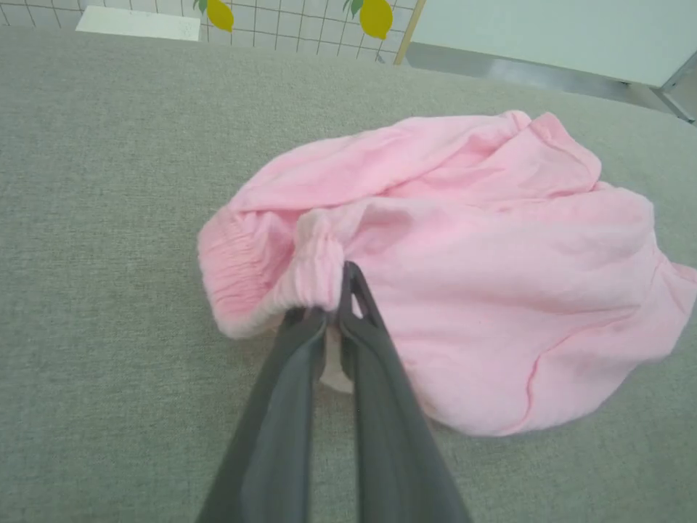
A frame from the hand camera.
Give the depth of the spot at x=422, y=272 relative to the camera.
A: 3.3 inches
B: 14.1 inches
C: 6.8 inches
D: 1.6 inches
C: 6.8 inches
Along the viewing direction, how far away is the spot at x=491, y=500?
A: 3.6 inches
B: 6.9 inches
B: 6.9 inches
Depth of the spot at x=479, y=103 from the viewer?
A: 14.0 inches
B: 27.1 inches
A: 14.0 inches
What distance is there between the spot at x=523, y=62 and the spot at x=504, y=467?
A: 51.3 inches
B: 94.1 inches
A: 51.3 inches
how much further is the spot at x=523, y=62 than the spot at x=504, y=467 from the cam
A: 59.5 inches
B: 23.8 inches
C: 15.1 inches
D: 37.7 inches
D: 37.7 inches
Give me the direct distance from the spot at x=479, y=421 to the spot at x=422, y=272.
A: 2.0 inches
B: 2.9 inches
B: 2.9 inches
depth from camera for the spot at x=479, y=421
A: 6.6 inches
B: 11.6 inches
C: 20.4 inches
A: 6.6 inches
